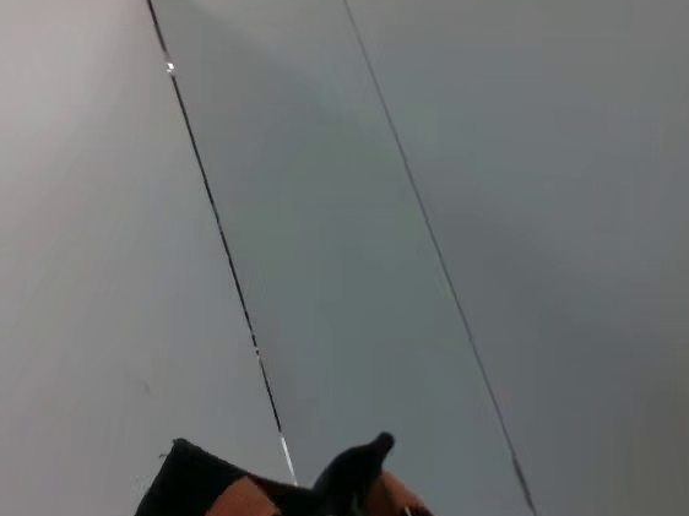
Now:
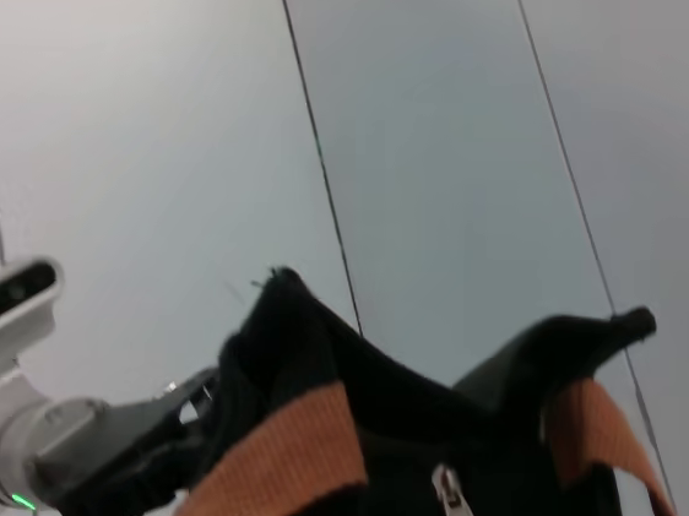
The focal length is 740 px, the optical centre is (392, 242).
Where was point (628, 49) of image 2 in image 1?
[477, 171]
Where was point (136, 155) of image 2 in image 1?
[44, 273]
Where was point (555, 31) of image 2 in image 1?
[419, 150]
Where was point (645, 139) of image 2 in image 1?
[498, 247]
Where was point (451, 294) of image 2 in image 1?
[355, 381]
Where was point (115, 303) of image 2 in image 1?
[32, 422]
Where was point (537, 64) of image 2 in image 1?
[407, 177]
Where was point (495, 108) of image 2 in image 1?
[377, 213]
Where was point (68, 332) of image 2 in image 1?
out of view
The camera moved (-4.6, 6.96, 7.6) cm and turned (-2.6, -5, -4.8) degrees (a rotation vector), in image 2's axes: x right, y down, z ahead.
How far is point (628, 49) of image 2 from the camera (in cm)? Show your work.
Match in image 1: (477, 171)
Lens distortion: small
Without the rotation = (477, 171) rotated by (2.6, 5, 4.8) degrees = (551, 146)
Shift in y = 146 - 49 = 97 px
Pixels from centre = 146 - 242 = -96 px
Depth = (focal length * move down - pixels from centre * move ahead) / shift = (740 * 6.96 - (-96) * 7.6) / 97 = (5150.4 - (-729.6)) / 97 = 5880 / 97 = 60.6 cm
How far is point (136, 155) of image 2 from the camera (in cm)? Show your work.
Match in image 1: (44, 273)
Lens distortion: small
Without the rotation = (44, 273) rotated by (2.6, 5, 4.8) degrees = (120, 213)
Shift in y = 213 - 155 = 58 px
Pixels from centre = 213 - 242 = -29 px
Depth = (focal length * move down - pixels from centre * move ahead) / shift = (740 * 6.96 - (-29) * 7.6) / 58 = (5150.4 - (-220.4)) / 58 = 5370.8 / 58 = 92.6 cm
